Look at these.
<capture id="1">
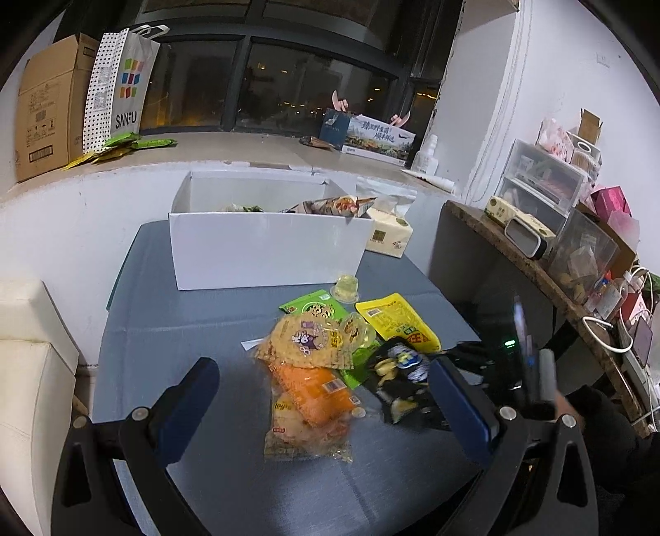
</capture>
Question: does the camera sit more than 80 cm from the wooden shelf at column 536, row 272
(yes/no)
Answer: no

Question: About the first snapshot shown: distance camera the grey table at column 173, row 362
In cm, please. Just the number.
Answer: 23.3

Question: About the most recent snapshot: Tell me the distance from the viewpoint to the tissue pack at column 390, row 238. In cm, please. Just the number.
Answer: 50.2

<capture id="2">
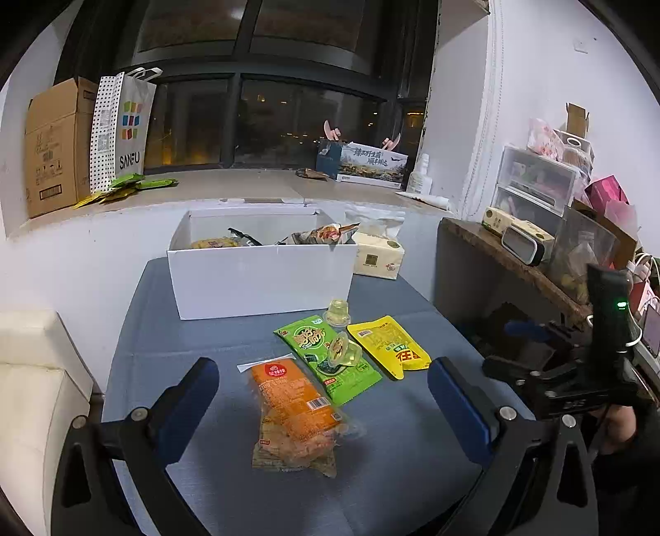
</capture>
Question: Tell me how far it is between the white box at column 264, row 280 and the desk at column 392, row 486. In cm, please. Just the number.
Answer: 31.0

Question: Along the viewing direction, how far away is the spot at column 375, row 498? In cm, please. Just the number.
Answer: 17.8

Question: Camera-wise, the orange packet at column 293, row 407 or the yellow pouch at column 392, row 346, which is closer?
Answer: orange packet

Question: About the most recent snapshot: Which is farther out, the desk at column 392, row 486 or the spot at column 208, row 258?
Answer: spot at column 208, row 258

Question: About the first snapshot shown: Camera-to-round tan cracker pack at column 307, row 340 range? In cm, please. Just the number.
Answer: 25.8

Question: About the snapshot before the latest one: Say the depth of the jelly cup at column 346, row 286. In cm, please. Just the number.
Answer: 38.0

